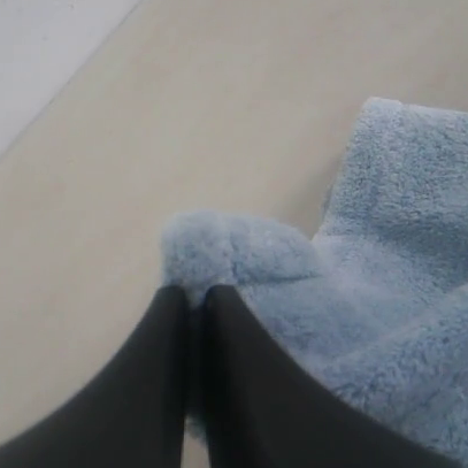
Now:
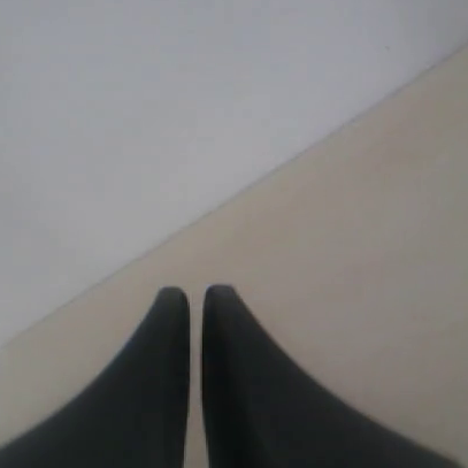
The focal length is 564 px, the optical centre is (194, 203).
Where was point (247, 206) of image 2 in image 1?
[28, 160]
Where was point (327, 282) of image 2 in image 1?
[112, 224]
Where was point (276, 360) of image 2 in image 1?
on the gripper
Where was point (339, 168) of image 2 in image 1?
[108, 98]
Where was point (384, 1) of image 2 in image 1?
out of view
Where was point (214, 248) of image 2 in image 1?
[2, 215]
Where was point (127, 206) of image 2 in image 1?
out of view
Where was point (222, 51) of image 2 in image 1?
out of view
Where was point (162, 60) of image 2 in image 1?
out of view
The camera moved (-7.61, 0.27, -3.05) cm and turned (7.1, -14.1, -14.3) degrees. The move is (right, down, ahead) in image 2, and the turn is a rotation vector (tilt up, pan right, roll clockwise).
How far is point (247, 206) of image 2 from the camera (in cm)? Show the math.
Same point in image 1: (28, 160)
Lens distortion: small
With the camera's turn undone = (28, 160) rotated by (-7.1, 14.1, 14.3) degrees = (177, 209)
Shift in x = 177 - 247 = -70 px
Pixels from centre = 177 - 194 = -17 px
Depth = (focal length · move right - pixels from centre · move ahead) / shift = (564 · (-7.61) - (-17) · (-3.05)) / (-70) = (-4292.04 - 51.85) / (-70) = -4343.89 / (-70) = 62.1 cm
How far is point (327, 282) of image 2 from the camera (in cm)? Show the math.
Same point in image 1: (112, 224)
Lens distortion: small
With the camera's turn undone = (112, 224) rotated by (-7.1, 14.1, 14.3) degrees = (239, 290)
Shift in x = 239 - 327 = -88 px
Pixels from centre = 239 - 194 = 45 px
Depth = (focal length · move right - pixels from centre · move ahead) / shift = (564 · (-7.61) - 45 · (-3.05)) / (-88) = (-4292.04 - (-137.25)) / (-88) = -4154.79 / (-88) = 47.2 cm
